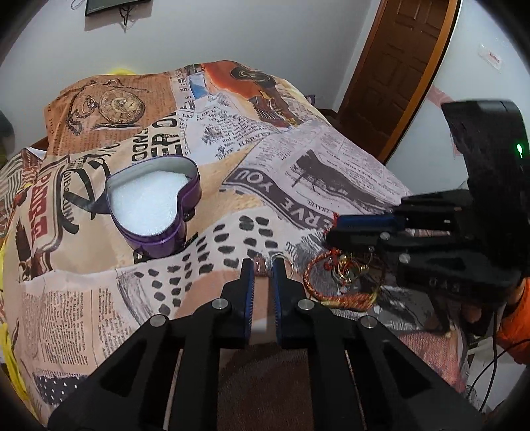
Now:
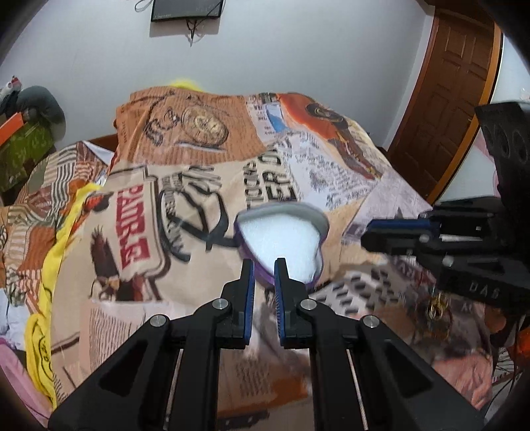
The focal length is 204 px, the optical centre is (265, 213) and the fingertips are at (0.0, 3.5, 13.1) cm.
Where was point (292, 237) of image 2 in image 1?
[157, 191]
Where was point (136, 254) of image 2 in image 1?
[38, 232]
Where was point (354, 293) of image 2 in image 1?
[213, 245]
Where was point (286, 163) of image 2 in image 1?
[183, 123]
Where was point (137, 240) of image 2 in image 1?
[40, 220]
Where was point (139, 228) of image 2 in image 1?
[42, 209]
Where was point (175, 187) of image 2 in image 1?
[76, 167]
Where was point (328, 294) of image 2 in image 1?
[192, 250]
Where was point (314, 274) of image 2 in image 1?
[170, 225]
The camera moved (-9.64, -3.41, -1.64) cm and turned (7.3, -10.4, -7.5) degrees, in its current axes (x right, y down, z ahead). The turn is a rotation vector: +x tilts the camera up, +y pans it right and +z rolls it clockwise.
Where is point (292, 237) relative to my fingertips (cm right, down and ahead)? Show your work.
Match in image 1: (157, 191)
Lens distortion: too large to triangulate
Depth by eye ≈ 21.1 cm
Right of the camera = (x - centre x) · depth / focal length = (292 - 265) · 21.1 / 204 = 2.8 cm
Down from the camera = (y - centre y) · depth / focal length = (237 - 213) · 21.1 / 204 = 2.5 cm
Offset = (right, down, depth) - fingertips = (2.8, 2.5, 21.1) - (0.0, 3.5, 13.1) = (2.8, -1.0, 8.0) cm
Is that point where the fingertips would close? no
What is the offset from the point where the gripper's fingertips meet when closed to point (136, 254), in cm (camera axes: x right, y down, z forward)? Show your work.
Match in image 1: (38, 232)
Lens distortion: too large to triangulate
Depth by eye ≈ 16.8 cm
Right of the camera ≈ -12.7 cm
Down from the camera ≈ 4.0 cm
Offset = (right, down, depth) - fingertips = (-12.7, 4.0, 16.8) - (0.0, 3.5, 13.1) = (-12.7, 0.5, 3.7) cm
Is that point where the fingertips would close? no
